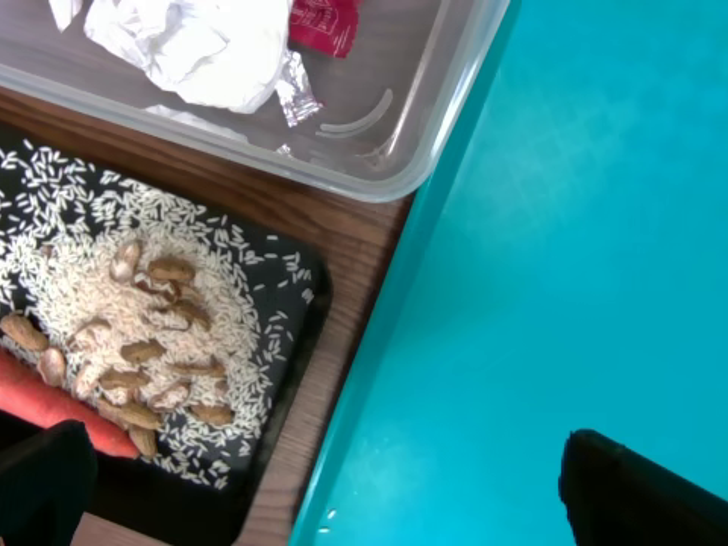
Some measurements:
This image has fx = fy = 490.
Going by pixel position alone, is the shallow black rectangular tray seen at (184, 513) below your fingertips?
Yes.

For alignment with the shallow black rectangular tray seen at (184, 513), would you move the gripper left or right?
Easy: left.

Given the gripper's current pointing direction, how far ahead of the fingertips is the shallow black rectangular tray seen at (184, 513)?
130 millimetres.

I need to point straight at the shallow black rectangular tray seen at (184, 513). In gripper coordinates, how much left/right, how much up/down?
Move 87 millimetres to the left and 186 millimetres down.

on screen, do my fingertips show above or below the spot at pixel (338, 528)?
In the image, the fingertips are above the spot at pixel (338, 528).

